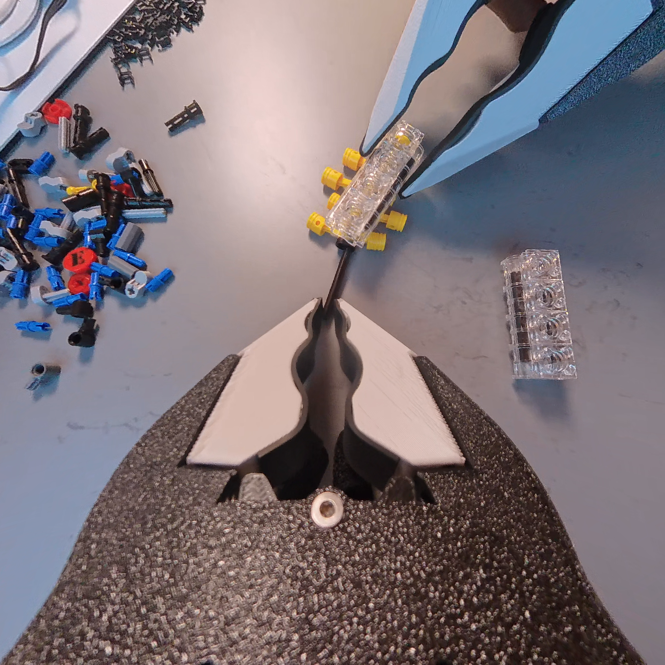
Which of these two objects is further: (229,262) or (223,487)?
(229,262)

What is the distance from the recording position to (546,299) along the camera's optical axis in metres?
0.139

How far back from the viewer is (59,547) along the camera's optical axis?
131 mm

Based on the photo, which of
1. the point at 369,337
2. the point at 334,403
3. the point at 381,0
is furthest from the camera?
the point at 381,0

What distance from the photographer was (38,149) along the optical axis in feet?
0.565

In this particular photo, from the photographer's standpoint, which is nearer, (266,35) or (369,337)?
(369,337)

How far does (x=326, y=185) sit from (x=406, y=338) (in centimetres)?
10.4

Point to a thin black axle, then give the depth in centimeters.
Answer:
[338, 276], 15.4 centimeters

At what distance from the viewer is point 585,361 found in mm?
150

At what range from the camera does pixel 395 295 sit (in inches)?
6.19

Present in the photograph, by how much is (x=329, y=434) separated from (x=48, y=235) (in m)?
0.192

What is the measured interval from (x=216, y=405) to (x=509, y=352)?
0.485ft

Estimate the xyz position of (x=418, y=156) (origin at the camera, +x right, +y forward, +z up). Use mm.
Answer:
(47, 152, 96)

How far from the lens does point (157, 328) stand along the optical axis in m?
0.152

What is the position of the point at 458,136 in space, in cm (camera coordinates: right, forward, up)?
(6.0, 13.2, 9.3)

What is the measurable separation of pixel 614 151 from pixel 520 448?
0.194 m

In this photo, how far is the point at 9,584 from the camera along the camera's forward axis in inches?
5.02

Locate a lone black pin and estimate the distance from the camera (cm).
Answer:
(185, 117), 17.4 cm

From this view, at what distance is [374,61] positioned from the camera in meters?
0.188
